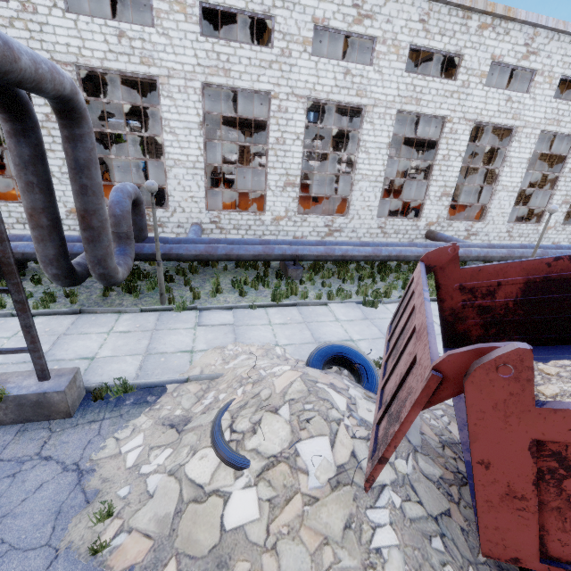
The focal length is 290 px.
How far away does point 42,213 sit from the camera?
603 centimetres

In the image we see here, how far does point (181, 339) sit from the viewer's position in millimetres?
6934

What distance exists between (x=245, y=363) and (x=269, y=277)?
18.7ft

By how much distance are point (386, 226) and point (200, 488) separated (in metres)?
15.3

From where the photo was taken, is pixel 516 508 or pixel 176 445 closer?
pixel 516 508

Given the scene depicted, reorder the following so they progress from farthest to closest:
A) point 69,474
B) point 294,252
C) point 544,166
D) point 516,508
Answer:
point 544,166 > point 294,252 > point 69,474 > point 516,508

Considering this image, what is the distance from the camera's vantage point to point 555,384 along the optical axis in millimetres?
3502

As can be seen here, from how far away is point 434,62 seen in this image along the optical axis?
751 inches

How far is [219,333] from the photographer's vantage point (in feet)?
23.7

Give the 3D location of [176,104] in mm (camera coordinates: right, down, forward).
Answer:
(-4474, -7396, 11688)

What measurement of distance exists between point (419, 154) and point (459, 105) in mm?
38997

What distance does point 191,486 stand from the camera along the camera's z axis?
3.51m

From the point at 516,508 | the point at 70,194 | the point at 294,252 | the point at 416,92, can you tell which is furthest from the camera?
the point at 416,92

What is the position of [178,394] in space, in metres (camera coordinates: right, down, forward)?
(-1.95, 2.00, 5.23)

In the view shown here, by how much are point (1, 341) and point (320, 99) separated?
46.1 feet

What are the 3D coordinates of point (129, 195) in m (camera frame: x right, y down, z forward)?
(-4.59, -2.64, 8.41)

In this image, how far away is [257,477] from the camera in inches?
133

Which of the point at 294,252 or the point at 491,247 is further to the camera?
the point at 491,247

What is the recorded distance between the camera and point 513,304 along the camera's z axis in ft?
13.9

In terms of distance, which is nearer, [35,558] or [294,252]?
[35,558]

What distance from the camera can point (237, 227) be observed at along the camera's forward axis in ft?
46.5

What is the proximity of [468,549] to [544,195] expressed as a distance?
23.3 m

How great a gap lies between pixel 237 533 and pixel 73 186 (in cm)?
682
